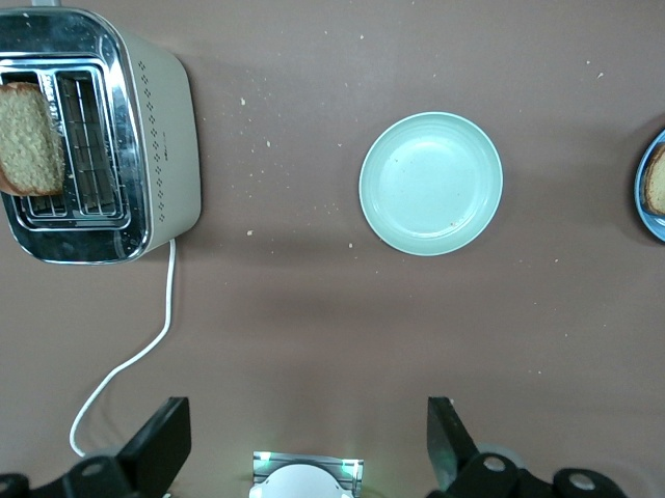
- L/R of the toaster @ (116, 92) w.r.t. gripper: left
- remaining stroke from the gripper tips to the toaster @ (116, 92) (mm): 235
